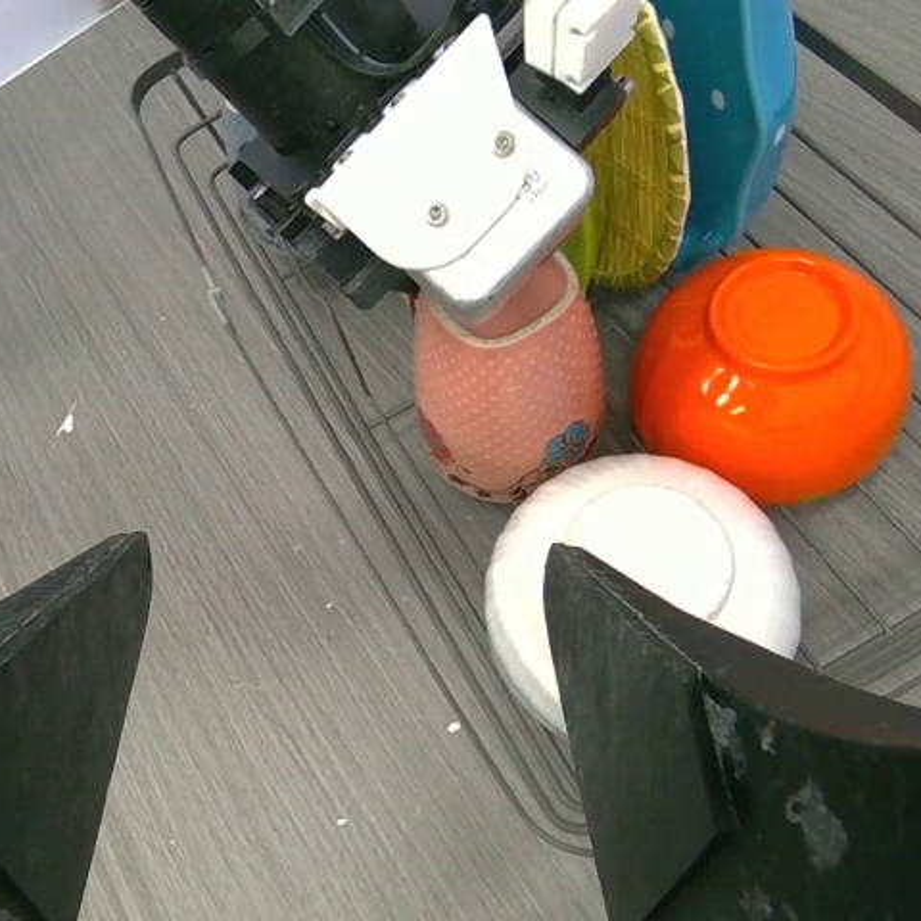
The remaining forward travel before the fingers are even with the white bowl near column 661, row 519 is eight centimetres.
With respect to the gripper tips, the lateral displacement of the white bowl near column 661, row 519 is eleven centimetres right.
